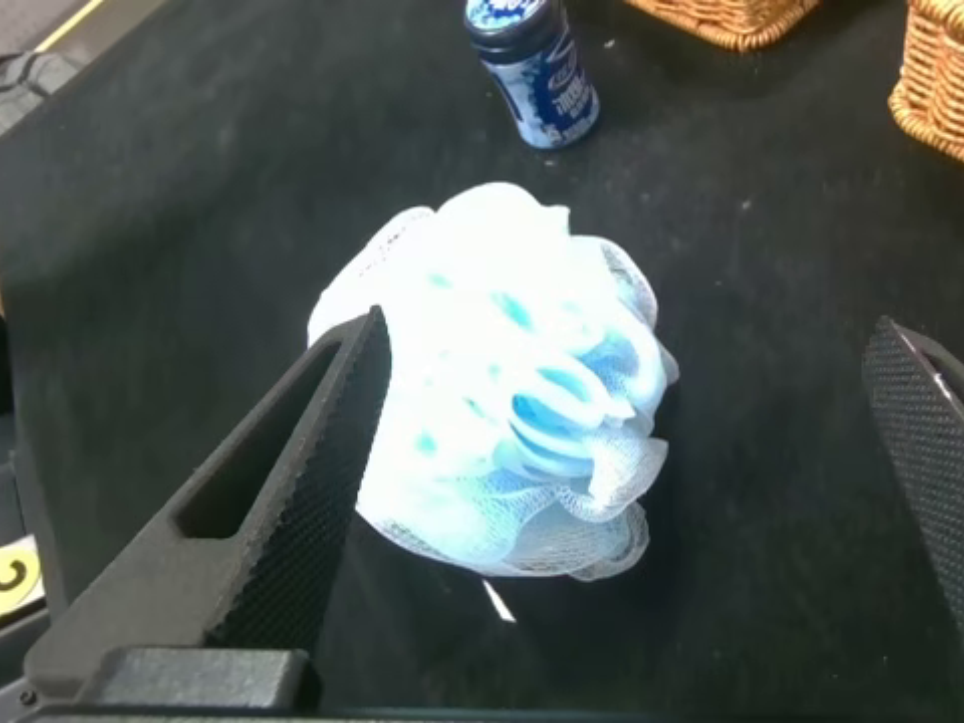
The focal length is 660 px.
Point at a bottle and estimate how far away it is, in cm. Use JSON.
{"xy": [535, 79], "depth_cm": 32.9}
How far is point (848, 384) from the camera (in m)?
0.258
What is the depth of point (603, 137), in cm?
36.2
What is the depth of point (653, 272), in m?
0.313
